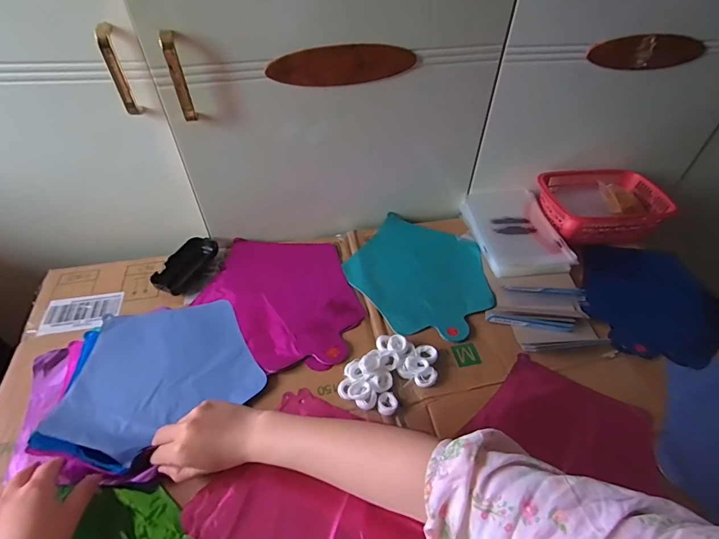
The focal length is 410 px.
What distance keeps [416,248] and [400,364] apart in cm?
24.9

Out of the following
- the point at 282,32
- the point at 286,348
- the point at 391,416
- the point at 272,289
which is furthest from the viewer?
the point at 282,32

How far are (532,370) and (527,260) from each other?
196 mm

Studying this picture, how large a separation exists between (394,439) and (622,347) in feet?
1.36

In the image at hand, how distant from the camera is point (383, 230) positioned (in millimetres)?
744

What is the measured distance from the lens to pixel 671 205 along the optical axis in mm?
733

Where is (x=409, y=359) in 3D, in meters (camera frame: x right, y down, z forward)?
(0.068, 0.118, 0.543)

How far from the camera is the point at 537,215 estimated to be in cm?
78.0

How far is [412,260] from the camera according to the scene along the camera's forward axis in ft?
2.33

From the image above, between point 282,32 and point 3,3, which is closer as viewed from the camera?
point 282,32

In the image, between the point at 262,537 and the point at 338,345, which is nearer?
the point at 262,537

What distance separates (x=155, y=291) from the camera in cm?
64.0

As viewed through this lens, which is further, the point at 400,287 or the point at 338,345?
the point at 400,287

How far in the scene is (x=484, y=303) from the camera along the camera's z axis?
2.059 ft

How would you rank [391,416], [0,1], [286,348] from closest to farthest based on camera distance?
[391,416] < [286,348] < [0,1]

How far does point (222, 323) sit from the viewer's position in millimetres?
594

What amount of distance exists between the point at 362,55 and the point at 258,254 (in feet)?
1.13

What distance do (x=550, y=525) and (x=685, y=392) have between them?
42.0cm

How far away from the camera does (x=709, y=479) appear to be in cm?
48.2

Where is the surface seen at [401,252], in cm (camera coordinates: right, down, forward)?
(7.6, -2.9, 72.1)

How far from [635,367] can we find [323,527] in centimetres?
46.2

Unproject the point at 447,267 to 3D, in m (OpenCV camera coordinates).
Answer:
(0.150, -0.003, 0.691)

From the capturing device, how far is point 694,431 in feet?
1.68
